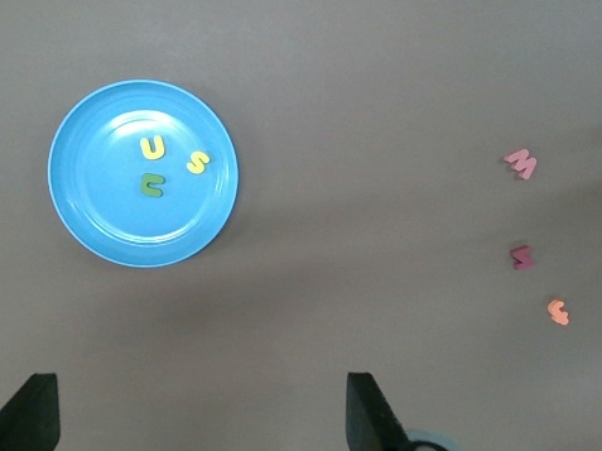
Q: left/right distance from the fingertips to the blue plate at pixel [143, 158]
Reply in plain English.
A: 3.5 in left, approximately.
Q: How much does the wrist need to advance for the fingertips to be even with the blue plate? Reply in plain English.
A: Still 14.5 in.
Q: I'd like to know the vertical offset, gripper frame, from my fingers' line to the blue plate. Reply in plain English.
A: Estimate: 2.9 in up.
